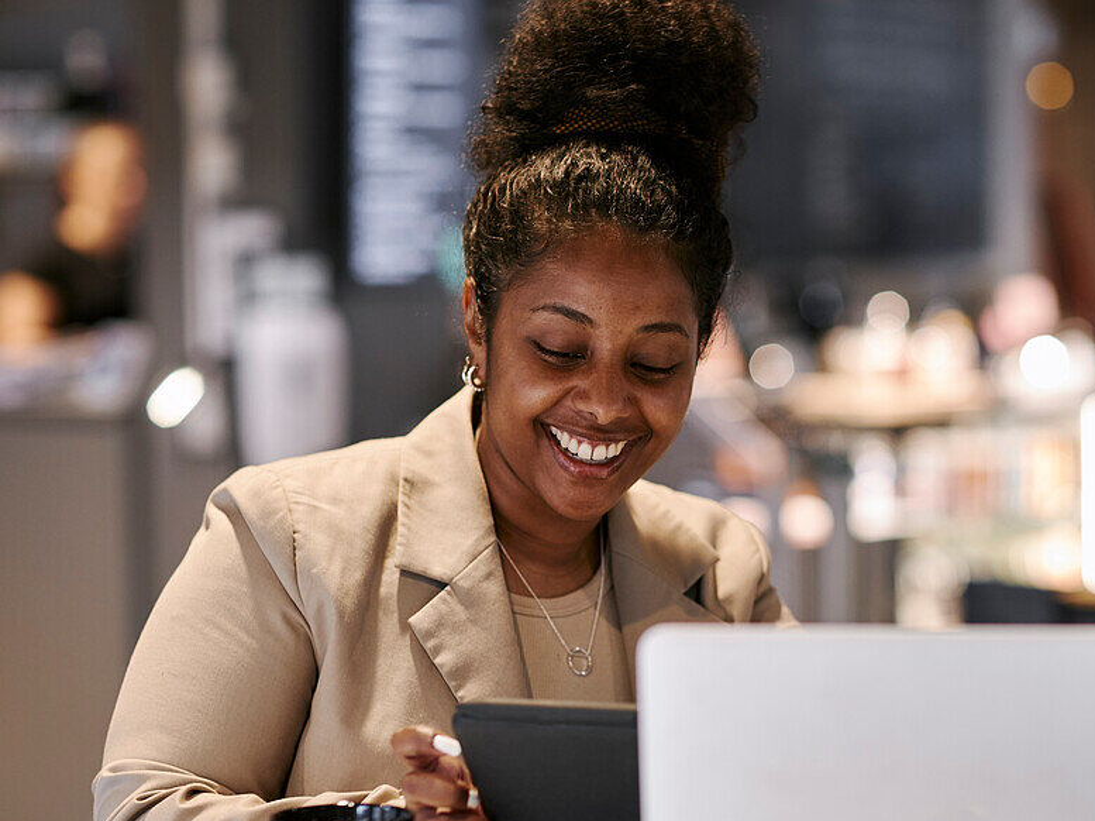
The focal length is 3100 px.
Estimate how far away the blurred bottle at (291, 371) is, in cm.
533.0
